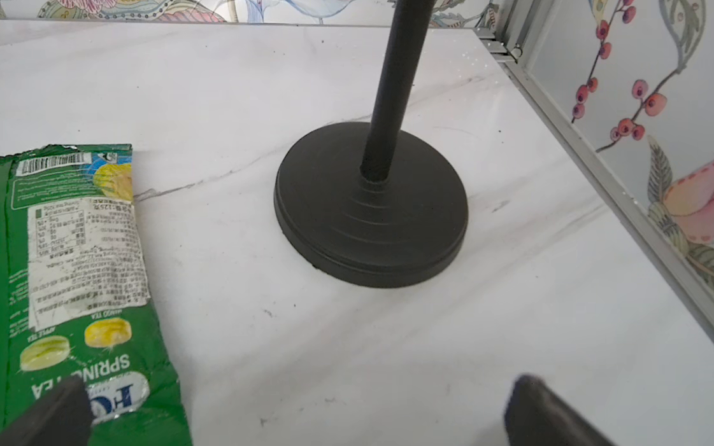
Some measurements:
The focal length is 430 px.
Of the spot at (x=325, y=399) and the spot at (x=542, y=85), the one nearer the lens is the spot at (x=325, y=399).
Of the spot at (x=579, y=231) and the spot at (x=451, y=332), the one nearer the lens is the spot at (x=451, y=332).
Of the spot at (x=509, y=248) and the spot at (x=202, y=264), the one nearer the lens is the spot at (x=202, y=264).
As far as I can tell, the spot at (x=78, y=287) is 7 in from the camera.
Measured point to point, the spot at (x=78, y=287) and the spot at (x=451, y=332) are 7 in apart.
The segment joining the spot at (x=509, y=248) and the spot at (x=202, y=264) has a length of 7 in.
